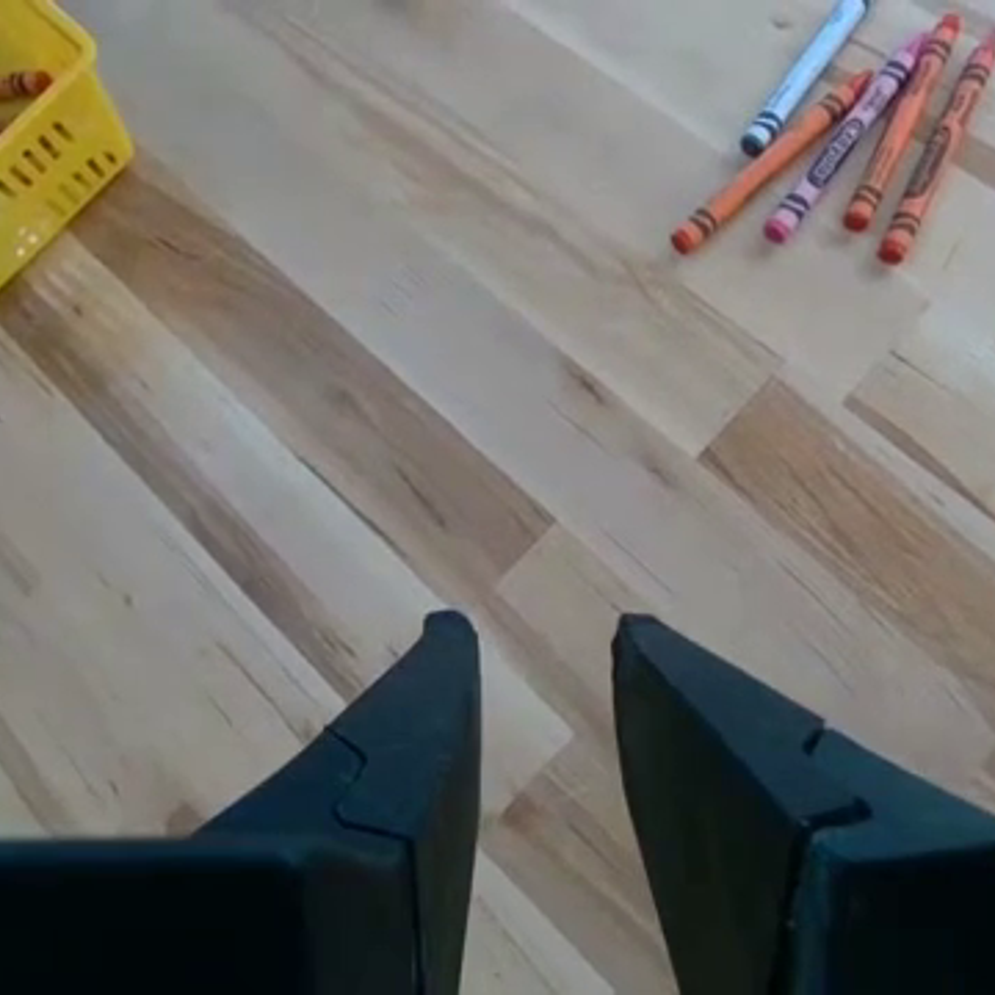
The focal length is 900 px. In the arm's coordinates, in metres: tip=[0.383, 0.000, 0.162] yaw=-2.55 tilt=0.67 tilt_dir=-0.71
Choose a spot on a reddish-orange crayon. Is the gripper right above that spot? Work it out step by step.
Reddish-orange crayon: at (938, 51)
Going straight down, the gripper lands at: (627, 713)
Error right in the picture ≈ 0.115 m
Error up in the picture ≈ 0.219 m
Picture right, in the arm's axes = (cos(yaw), sin(yaw)) = (cos(-2.55), sin(-2.55)) = (-0.830, -0.558)
Picture up, in the arm's axes = (-sin(yaw), cos(yaw)) = (0.558, -0.830)
Move = error right × picture right + error up × picture up = 0.115 × (-0.830, -0.558) + 0.219 × (0.558, -0.830) = (0.027, -0.246) m
Goal = tip + move = (0.383, 0.000) + (0.027, -0.246) = (0.410, -0.246) m
Distance to move = √(0.027² + (-0.246)²) = 0.247 m
Lined up (within 0.02 m)? 0.247 ≥ 0.02, so no
